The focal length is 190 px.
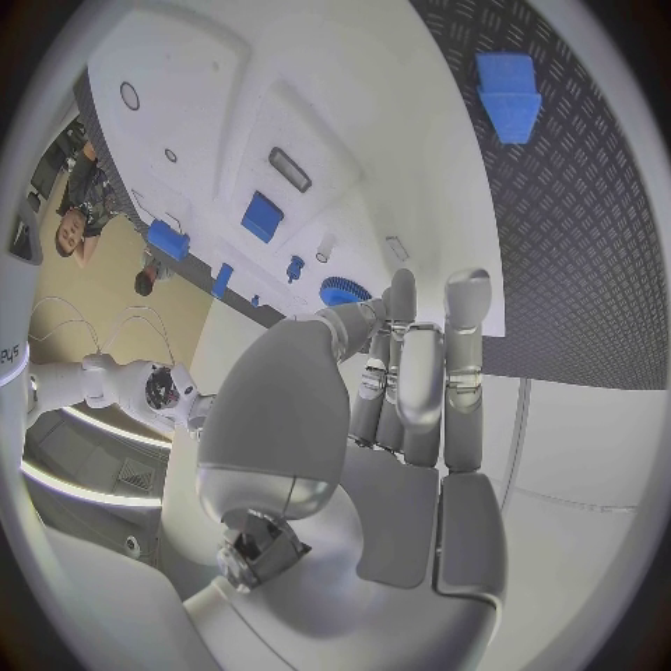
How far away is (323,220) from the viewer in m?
0.120

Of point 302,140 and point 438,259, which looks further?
point 438,259

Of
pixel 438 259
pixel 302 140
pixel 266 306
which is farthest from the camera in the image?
pixel 266 306

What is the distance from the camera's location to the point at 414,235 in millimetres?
104

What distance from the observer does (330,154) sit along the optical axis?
0.070 metres

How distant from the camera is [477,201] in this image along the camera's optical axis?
69mm

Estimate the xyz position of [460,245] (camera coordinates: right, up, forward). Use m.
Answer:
(0.071, 0.044, 0.094)

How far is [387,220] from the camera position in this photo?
0.102m

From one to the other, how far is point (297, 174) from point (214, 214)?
124 mm

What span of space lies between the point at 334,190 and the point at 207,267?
1.194 ft

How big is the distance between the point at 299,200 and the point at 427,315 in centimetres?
13.9

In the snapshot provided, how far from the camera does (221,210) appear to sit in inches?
5.50

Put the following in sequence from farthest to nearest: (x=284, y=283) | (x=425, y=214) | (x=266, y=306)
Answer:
(x=266, y=306) → (x=284, y=283) → (x=425, y=214)

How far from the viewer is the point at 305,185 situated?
0.290 ft

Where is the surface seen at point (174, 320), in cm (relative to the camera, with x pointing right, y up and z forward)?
(-127.3, 10.6, 113.0)

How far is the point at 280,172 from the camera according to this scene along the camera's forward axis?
0.085 metres

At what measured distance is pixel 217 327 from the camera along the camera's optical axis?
4.186 feet

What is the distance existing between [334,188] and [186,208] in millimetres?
173

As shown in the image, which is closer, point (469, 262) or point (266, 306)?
point (469, 262)

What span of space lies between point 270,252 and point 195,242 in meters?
0.161

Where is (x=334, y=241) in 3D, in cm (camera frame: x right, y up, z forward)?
(-0.4, 5.8, 13.5)

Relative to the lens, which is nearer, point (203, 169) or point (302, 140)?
point (302, 140)

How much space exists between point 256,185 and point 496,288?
0.170 m
